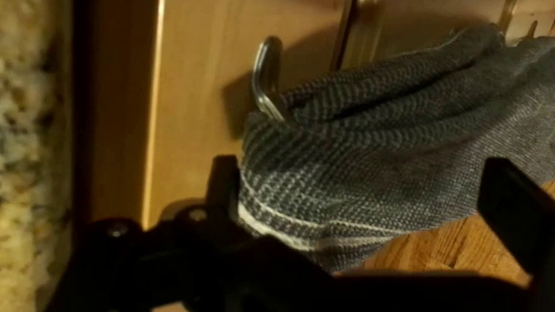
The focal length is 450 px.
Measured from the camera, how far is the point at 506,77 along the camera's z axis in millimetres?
309

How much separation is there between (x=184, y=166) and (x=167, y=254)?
70 millimetres

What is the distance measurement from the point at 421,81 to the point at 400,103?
0.124ft

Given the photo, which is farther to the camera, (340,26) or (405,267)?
(405,267)

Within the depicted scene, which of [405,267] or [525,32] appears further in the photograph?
[405,267]

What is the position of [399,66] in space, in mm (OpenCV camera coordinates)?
(67, -50, 250)

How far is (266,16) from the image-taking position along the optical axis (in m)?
0.178

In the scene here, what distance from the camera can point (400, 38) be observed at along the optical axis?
0.977 feet

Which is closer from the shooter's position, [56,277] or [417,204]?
[56,277]

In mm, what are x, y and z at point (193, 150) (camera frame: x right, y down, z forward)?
(-33, -2, 179)

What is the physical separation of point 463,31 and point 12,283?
1.179 ft

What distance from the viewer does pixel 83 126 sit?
0.143m

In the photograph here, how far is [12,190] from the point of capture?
10.6cm

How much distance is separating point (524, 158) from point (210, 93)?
25.9cm

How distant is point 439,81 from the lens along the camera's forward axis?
0.259 metres

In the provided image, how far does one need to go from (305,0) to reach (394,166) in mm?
86

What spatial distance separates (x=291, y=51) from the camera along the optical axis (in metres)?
0.200

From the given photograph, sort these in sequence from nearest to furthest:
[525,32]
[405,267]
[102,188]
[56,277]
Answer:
[56,277] < [102,188] < [525,32] < [405,267]

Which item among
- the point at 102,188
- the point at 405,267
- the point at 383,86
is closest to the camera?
the point at 102,188

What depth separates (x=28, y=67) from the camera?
0.096 meters

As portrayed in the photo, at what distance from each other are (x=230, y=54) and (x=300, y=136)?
0.137 feet

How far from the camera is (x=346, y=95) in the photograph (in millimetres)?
209

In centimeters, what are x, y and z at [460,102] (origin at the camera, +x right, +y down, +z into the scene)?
(10.3, -3.0, 25.4)
